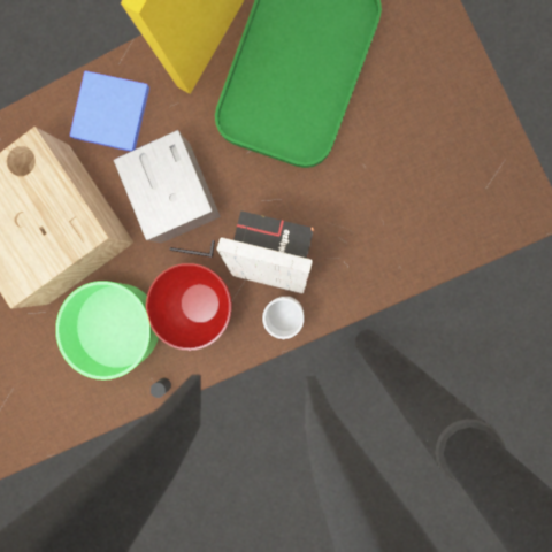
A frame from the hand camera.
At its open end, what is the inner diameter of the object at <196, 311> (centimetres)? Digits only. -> 10.9
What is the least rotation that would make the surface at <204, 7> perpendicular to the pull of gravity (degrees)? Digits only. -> 90
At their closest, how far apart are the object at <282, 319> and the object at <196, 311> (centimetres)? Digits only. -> 4.3
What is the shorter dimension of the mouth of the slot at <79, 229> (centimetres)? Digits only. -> 1.1
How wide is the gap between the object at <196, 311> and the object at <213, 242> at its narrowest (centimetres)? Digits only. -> 2.8
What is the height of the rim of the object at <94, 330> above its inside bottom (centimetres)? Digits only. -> 3.3
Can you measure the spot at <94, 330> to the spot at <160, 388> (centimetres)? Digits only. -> 13.1
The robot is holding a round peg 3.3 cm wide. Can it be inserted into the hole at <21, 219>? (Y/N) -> N
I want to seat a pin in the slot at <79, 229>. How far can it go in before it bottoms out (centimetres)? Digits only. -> 0.3
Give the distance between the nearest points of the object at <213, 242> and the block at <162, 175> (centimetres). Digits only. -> 1.1
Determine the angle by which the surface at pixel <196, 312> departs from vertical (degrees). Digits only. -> 90
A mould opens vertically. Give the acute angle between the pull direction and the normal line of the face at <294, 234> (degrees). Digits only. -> 0
